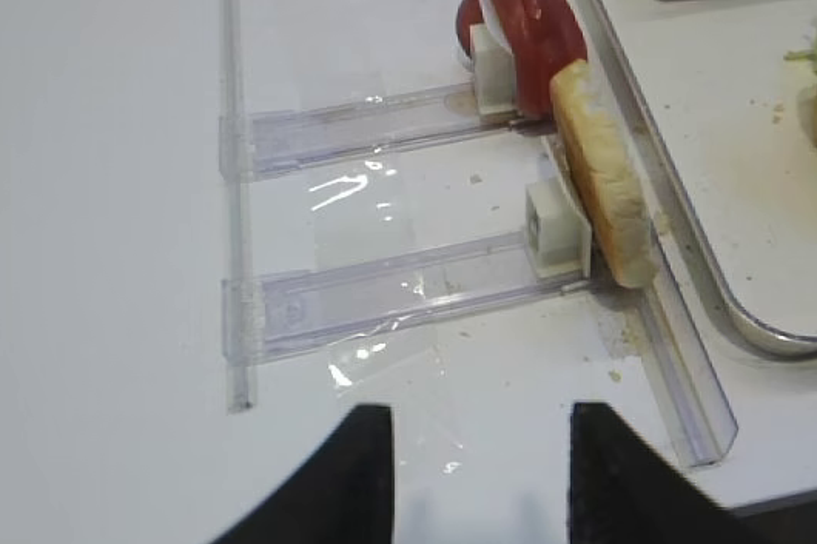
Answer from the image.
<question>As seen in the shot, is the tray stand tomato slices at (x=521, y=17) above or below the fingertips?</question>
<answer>The tray stand tomato slices at (x=521, y=17) appears above the fingertips in the shot.</answer>
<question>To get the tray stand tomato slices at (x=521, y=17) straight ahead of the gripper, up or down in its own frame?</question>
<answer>You'd move up.</answer>
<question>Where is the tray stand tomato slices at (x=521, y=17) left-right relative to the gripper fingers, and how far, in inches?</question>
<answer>0.8in to the right, more or less.</answer>
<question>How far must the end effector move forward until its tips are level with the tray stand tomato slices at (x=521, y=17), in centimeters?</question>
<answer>Roughly 25.1cm.</answer>
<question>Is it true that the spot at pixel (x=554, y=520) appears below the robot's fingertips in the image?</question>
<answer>Yes.</answer>
